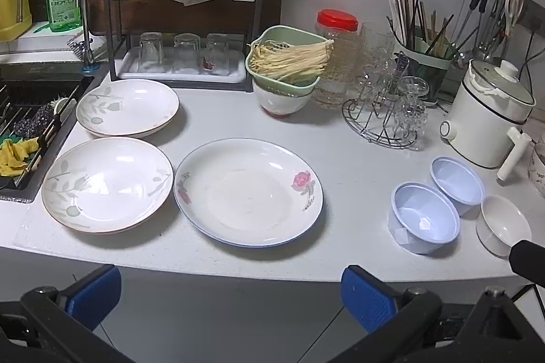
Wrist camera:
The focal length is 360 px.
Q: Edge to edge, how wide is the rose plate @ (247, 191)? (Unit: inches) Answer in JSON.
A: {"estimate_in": 8.0}
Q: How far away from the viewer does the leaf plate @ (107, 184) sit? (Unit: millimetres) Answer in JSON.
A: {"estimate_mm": 506}
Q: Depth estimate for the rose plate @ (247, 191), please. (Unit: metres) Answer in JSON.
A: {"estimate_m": 0.512}
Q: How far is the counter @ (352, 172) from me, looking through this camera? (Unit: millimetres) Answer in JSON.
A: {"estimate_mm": 576}
